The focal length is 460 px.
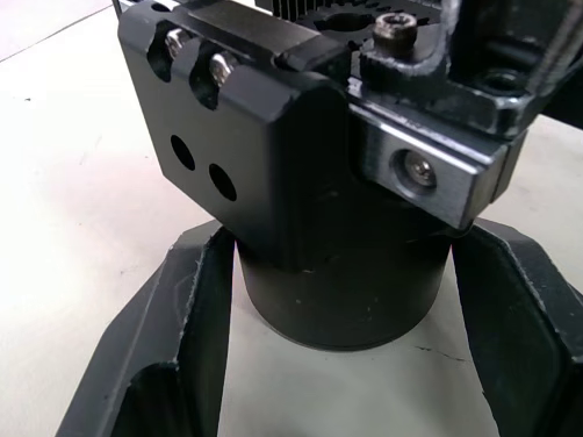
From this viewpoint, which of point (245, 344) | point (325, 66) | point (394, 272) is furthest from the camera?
point (245, 344)

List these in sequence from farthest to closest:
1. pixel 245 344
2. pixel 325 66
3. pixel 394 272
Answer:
pixel 245 344, pixel 394 272, pixel 325 66

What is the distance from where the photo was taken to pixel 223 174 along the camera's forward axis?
0.068 metres

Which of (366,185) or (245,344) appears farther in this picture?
(245,344)

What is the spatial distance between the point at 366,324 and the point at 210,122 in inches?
1.90

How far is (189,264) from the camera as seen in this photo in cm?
7.2

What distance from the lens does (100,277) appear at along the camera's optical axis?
115 millimetres

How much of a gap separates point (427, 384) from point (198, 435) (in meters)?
0.050

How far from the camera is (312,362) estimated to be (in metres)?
0.097

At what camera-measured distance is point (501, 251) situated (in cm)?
7.3

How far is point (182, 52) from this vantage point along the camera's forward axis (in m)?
0.061

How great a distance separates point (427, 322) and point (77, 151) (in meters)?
0.123

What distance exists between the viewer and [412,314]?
0.090m

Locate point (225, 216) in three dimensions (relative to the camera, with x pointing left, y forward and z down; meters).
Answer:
(0.010, 0.071, 0.000)

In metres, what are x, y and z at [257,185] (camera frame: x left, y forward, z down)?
(0.005, 0.061, -0.004)

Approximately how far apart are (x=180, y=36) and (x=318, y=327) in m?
0.056

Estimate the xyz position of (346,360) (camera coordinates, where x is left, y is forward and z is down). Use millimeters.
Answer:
(-12, 97, 30)

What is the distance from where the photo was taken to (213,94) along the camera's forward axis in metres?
0.062

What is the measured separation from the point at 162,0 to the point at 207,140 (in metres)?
0.024

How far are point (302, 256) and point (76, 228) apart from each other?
0.087m

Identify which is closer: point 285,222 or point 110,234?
point 285,222

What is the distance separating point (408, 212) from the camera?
67 millimetres

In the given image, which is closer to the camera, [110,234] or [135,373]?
[135,373]
